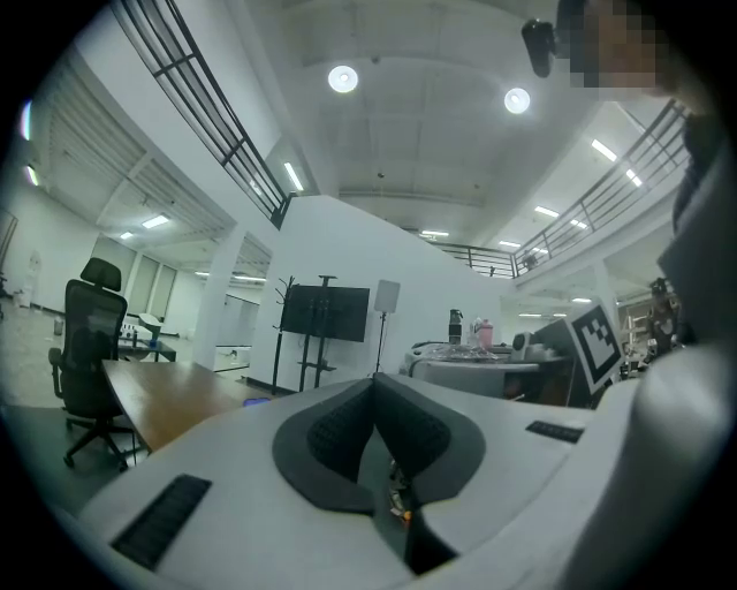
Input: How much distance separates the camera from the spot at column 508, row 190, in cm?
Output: Approx. 439 cm
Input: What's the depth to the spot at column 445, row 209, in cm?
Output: Approx. 603 cm
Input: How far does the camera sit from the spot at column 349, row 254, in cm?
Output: Approx. 284 cm
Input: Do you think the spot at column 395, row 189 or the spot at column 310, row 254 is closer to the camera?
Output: The spot at column 310, row 254
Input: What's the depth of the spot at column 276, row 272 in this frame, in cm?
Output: Approx. 280 cm
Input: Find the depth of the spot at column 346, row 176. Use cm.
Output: Approx. 523 cm
